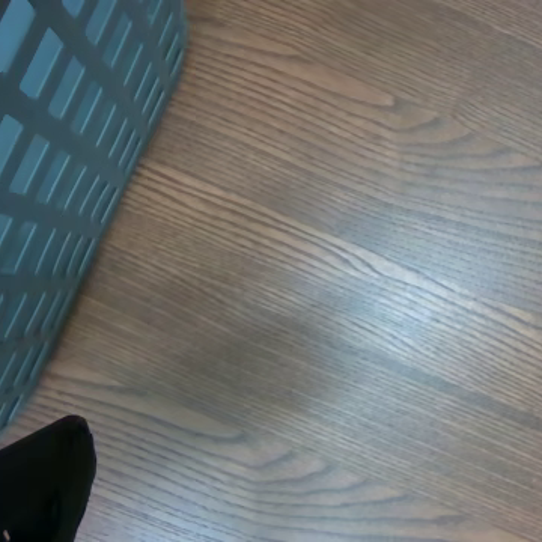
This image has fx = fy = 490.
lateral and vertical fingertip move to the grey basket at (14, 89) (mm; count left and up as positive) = [119, 55]
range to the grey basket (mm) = 176
